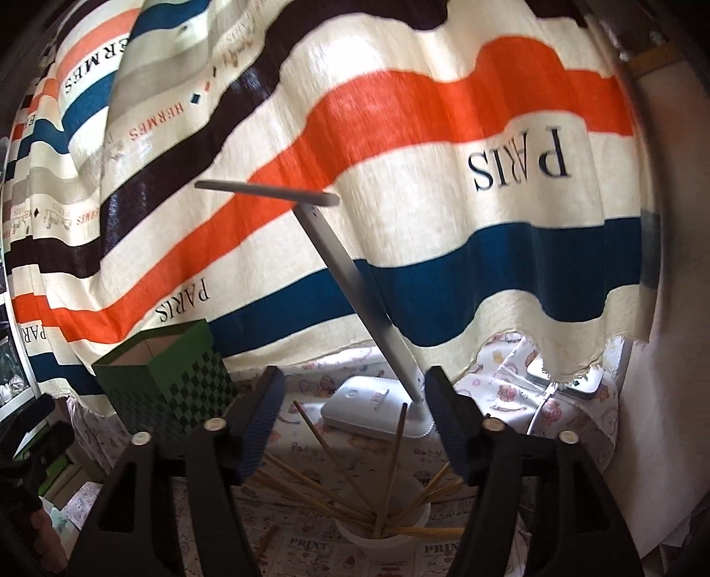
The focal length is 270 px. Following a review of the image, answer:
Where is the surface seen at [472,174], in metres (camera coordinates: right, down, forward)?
(0.102, -0.108, 0.203)

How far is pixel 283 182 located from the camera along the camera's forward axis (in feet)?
0.88

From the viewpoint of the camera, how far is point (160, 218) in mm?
293

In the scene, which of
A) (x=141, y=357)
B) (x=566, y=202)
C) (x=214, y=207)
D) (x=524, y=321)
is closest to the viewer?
(x=566, y=202)

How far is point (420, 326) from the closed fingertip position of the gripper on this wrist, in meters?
0.09

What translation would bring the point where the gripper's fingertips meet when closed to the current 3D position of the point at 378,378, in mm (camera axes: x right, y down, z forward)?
(28, 63, 202)

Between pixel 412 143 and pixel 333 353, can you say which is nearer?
pixel 412 143

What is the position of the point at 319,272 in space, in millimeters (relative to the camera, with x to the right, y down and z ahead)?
(-41, -31, 312)

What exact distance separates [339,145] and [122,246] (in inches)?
12.61

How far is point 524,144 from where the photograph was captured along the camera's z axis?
13.1 cm

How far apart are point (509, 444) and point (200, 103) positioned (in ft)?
1.51

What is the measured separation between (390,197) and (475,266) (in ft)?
0.31

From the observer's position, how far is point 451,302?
0.19m

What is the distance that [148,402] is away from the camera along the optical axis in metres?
0.24

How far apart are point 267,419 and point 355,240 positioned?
180 millimetres

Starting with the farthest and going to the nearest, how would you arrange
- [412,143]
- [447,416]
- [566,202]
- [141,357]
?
[141,357] → [412,143] → [566,202] → [447,416]

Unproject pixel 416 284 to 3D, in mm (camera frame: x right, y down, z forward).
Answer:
(44, -10, 189)

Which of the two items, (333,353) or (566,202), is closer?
(566,202)

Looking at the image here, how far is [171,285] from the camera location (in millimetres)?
359

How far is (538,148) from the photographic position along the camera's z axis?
12.3cm

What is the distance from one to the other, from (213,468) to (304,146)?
265mm

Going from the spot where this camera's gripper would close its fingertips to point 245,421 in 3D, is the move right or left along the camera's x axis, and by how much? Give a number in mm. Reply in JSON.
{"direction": "left", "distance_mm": 37}

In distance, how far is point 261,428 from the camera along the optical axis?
0.275 ft

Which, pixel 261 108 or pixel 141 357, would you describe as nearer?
pixel 261 108

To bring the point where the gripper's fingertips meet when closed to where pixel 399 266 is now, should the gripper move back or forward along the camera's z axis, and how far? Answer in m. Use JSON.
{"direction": "forward", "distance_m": 0.060}

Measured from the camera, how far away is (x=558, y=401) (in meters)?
0.22

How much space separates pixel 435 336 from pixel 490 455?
13.9 cm
